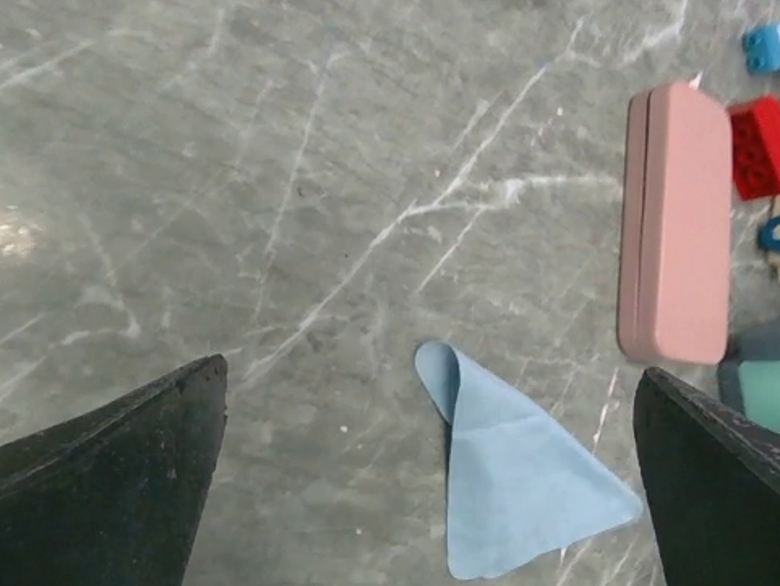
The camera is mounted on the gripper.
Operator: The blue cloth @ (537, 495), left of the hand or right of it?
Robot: Right
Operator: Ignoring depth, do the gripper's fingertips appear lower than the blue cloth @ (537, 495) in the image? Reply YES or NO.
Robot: NO
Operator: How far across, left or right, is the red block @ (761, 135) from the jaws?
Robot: Right: 204 millimetres
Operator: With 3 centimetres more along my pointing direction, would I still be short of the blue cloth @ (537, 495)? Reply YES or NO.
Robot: YES
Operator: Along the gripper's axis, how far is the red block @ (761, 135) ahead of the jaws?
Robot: 292 millimetres
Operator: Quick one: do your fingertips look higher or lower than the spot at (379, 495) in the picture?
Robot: Higher
